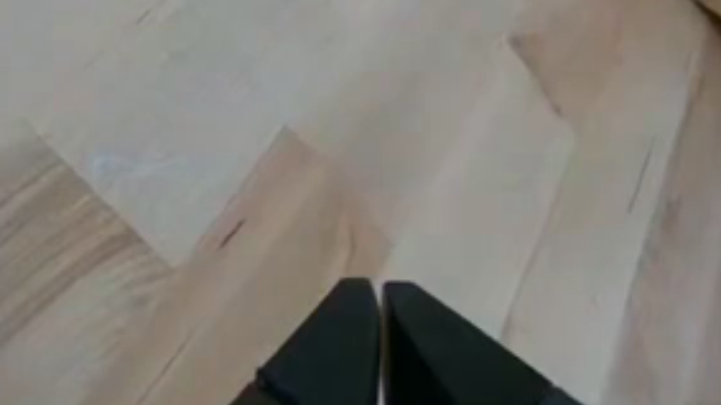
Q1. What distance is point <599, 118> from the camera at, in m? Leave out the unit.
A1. 0.288

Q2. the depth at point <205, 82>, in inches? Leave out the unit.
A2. 7.1

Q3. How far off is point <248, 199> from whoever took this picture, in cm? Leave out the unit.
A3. 18.2

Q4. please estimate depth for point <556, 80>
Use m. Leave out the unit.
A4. 0.274

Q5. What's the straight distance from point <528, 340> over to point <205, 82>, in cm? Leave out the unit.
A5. 12.0

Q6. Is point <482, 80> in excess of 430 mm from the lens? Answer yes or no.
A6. no

